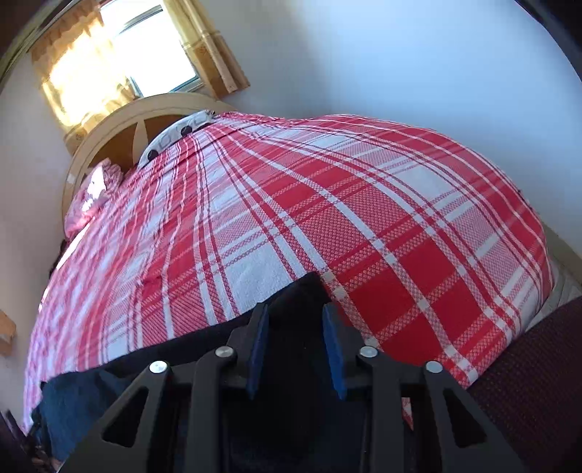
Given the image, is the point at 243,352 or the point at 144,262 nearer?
the point at 243,352

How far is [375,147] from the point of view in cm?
23.1

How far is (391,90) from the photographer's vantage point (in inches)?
35.70

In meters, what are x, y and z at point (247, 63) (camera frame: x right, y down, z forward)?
(-0.375, -1.513, 1.313)

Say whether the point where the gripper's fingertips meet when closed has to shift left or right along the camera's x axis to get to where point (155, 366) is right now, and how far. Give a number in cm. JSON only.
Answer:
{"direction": "left", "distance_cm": 5.3}

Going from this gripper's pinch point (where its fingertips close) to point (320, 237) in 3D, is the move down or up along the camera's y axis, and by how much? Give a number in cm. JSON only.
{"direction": "up", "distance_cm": 4.6}

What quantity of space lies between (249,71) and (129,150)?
1.151 m

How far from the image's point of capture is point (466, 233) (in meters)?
0.136

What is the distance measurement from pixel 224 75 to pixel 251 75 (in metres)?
0.271

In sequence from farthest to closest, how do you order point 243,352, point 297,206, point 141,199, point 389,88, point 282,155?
1. point 389,88
2. point 141,199
3. point 282,155
4. point 297,206
5. point 243,352

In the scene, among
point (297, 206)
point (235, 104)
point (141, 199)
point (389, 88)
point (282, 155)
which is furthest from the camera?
point (235, 104)

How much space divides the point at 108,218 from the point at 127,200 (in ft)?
0.422

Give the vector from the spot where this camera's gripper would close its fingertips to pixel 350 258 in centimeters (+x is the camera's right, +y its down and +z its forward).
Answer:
(3.7, -3.1, 1.8)

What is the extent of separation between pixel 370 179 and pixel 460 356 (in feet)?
0.530

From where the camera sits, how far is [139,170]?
3.600 ft

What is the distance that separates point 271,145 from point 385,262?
344 mm

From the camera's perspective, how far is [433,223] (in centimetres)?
14.6

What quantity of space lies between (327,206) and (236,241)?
0.084 meters

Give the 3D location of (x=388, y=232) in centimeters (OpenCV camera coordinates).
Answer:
(6.8, -1.2, 15.1)

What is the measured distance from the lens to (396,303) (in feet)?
0.404

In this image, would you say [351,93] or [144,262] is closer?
[144,262]

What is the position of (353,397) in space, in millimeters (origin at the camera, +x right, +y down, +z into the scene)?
(21, 51, 63)

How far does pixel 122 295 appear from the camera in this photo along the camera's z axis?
0.707 ft

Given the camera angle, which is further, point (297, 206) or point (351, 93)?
point (351, 93)

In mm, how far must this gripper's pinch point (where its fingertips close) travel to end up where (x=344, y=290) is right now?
33

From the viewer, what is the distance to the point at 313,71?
1278 mm

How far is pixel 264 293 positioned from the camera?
150 mm
